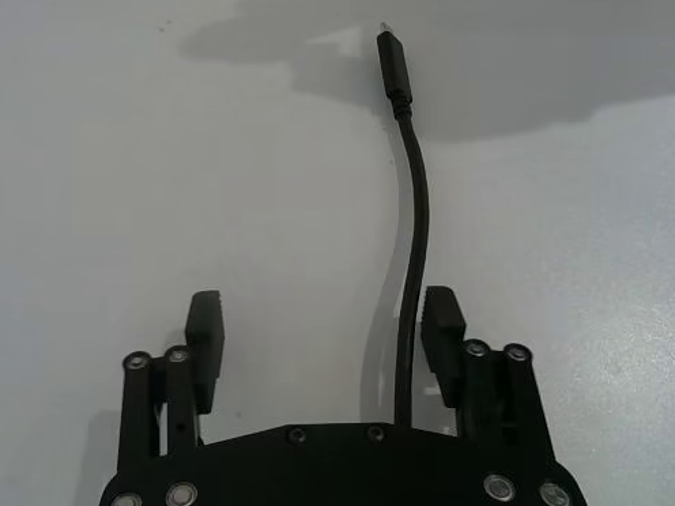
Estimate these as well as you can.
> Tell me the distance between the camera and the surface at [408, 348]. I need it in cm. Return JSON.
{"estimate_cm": 17.3}
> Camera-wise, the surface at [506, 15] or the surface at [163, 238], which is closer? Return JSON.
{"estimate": "surface at [163, 238]"}
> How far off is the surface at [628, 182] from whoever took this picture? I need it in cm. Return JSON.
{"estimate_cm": 23.1}
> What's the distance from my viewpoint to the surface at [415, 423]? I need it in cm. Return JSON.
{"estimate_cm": 17.1}
